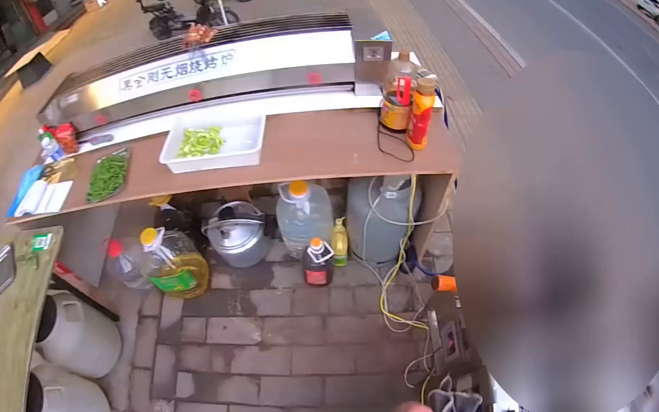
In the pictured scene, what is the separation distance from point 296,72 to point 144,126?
0.606 m

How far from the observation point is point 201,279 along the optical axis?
155.1 centimetres

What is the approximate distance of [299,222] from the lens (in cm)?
154.9

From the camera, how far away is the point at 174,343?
1419 millimetres

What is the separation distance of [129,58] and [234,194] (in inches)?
33.12

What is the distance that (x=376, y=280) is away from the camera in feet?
5.300

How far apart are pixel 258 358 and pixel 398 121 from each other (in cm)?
114.7

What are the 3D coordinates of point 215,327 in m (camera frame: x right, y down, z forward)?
(-0.547, 0.576, 1.456)

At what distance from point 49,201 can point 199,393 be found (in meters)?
1.076

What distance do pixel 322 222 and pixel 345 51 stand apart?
0.783m

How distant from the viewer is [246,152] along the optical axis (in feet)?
3.230

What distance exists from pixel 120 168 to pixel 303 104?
2.253 ft

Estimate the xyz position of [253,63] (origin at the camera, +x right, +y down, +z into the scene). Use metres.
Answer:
(-0.253, -0.504, 1.071)

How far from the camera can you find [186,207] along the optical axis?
1.553 meters

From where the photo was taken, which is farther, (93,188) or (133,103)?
(133,103)

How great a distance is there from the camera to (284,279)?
1.643 meters

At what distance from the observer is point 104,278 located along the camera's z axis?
1503 mm

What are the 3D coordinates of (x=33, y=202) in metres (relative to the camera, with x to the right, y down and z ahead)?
(-1.182, -0.063, 0.954)

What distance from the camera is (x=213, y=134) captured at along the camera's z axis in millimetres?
1106
